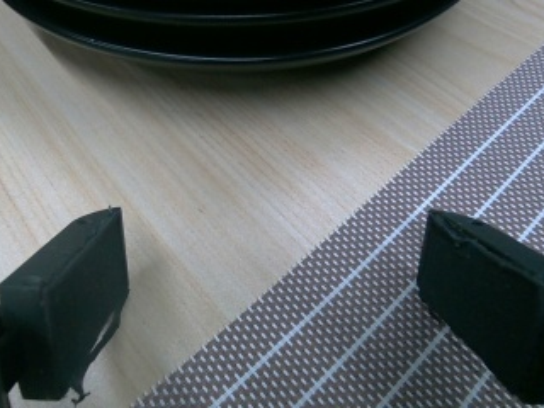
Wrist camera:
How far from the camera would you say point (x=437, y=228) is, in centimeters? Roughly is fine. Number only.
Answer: 8
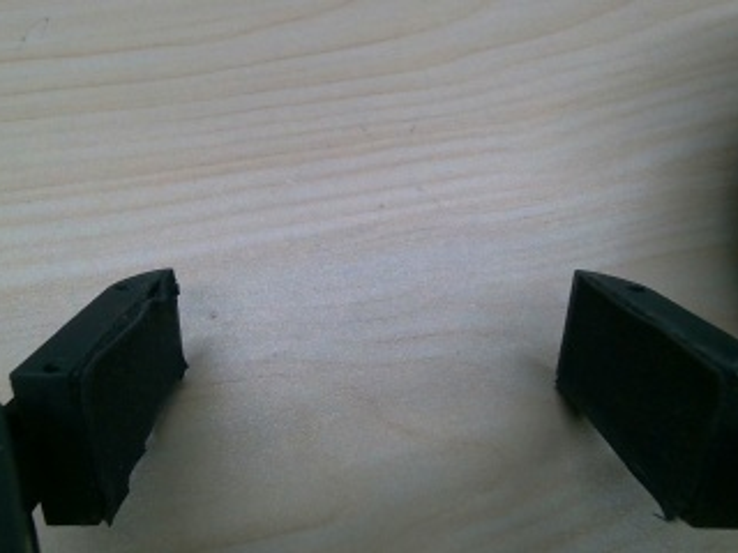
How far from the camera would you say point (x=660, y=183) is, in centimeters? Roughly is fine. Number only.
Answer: 14
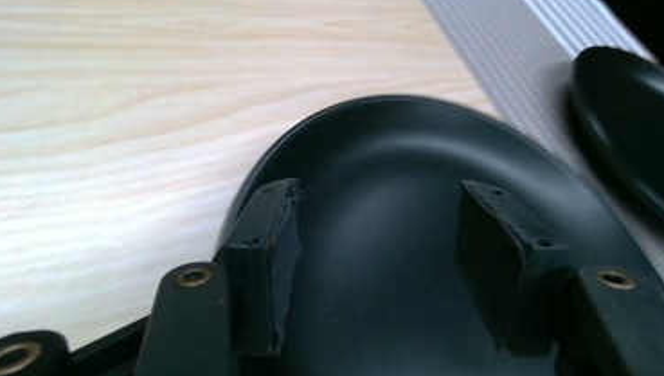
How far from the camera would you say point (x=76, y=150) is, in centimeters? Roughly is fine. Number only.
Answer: 17
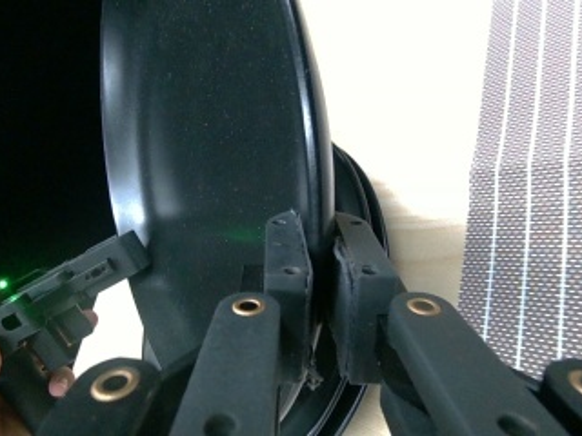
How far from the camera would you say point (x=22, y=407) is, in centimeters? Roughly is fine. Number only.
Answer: 22
